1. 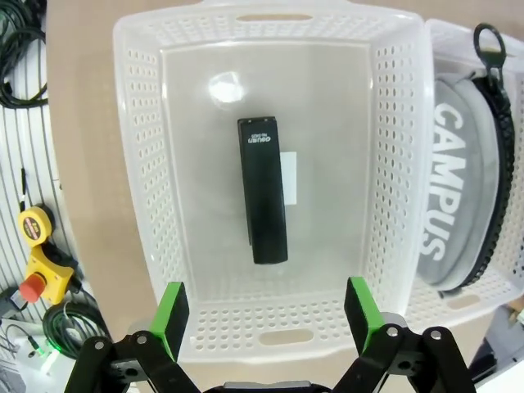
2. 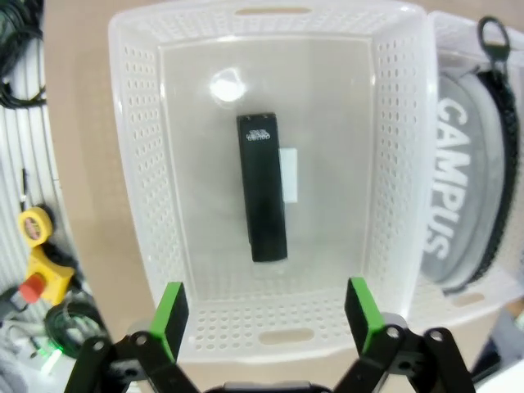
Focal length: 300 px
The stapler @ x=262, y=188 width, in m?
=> about 0.029 m
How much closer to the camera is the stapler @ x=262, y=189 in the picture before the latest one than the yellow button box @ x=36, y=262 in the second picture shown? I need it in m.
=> 0.145 m
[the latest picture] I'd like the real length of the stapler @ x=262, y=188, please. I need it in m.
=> about 0.112 m
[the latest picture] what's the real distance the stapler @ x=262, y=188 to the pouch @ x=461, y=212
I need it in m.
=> about 0.177 m
